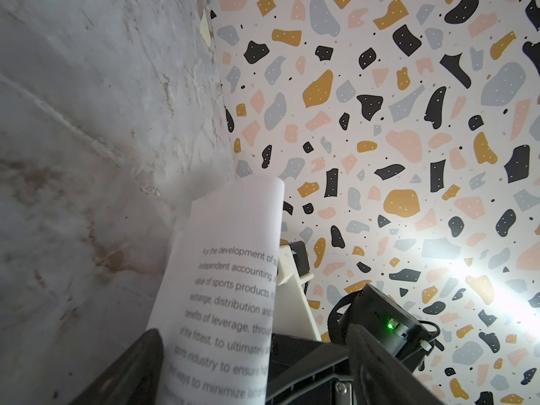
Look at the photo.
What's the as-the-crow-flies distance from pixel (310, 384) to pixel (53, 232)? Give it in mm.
156
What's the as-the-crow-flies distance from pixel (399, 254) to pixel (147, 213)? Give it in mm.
481
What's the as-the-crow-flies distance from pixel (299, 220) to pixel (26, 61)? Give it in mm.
426
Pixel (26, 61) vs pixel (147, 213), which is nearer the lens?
pixel (26, 61)
